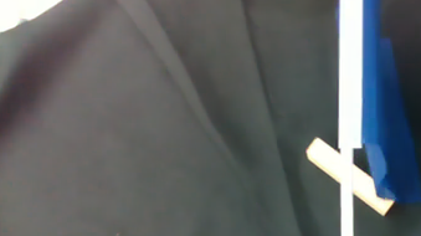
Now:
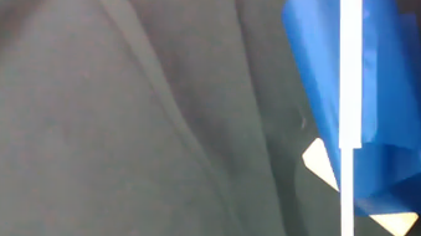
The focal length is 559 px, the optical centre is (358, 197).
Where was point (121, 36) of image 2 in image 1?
[157, 57]
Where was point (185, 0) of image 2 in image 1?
[208, 27]
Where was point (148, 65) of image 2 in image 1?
[180, 80]
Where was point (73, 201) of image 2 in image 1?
[126, 189]
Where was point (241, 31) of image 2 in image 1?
[253, 52]
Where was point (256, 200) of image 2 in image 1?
[269, 186]
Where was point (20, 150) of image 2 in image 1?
[82, 150]
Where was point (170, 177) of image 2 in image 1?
[201, 169]
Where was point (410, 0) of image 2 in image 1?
[387, 26]
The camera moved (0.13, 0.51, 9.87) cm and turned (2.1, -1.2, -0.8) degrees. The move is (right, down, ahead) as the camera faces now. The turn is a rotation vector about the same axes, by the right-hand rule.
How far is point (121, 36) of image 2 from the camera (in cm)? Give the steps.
In image 1: (157, 57)
Lens distortion: small
Without the rotation = (157, 57) rotated by (-2.1, 1.2, 0.8) degrees = (174, 77)
Shift in x = 174 - 121 = 53 px
Pixels from centre = 174 - 358 = -184 px
Depth = (focal length * move right - pixels from centre * move ahead) / shift = (559 * 0.13 - (-184) * 9.87) / 53 = (72.67 - (-1816.08)) / 53 = 1888.75 / 53 = 35.6 cm
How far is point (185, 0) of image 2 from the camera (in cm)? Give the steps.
In image 1: (208, 27)
Lens distortion: small
Without the rotation = (208, 27) rotated by (-2.1, 1.2, 0.8) degrees = (224, 48)
Shift in y = 48 - 0 = 48 px
Pixels from centre = 48 - 197 = -149 px
Depth = (focal length * move down - pixels from centre * move ahead) / shift = (559 * 0.51 - (-149) * 9.87) / 48 = (285.09 - (-1470.63)) / 48 = 1755.72 / 48 = 36.6 cm
